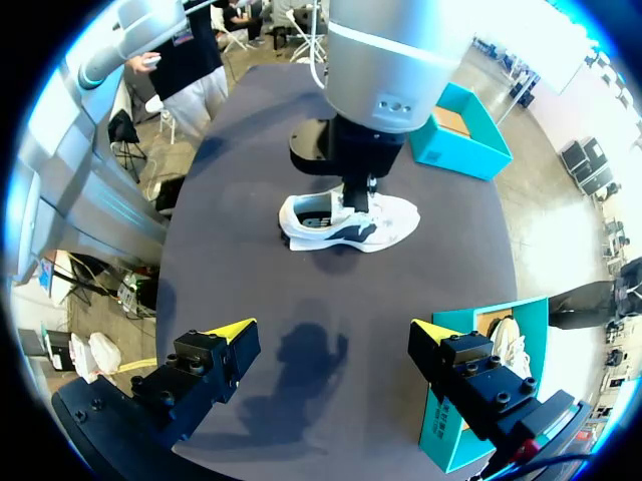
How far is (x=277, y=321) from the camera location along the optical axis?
1.268 ft

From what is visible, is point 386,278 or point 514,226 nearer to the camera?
point 386,278

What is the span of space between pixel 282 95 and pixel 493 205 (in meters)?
0.797

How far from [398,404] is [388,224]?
39.2 cm

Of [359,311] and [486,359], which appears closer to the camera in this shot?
[486,359]

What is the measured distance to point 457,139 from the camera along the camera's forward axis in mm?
421

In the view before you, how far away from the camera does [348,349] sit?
384mm

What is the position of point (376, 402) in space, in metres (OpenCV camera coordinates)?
(0.088, 0.330, 0.351)

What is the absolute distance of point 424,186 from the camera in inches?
20.23

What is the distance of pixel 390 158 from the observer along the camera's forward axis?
199mm

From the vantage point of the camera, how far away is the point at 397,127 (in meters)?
0.139

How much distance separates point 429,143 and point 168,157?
202.1 cm

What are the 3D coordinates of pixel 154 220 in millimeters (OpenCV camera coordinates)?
(-717, -101, 609)

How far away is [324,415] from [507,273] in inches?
24.05

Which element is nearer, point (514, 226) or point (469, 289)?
point (469, 289)

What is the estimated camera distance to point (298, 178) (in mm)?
482

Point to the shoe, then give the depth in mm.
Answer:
[352,221], 362 mm

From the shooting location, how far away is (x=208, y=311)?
0.374 metres
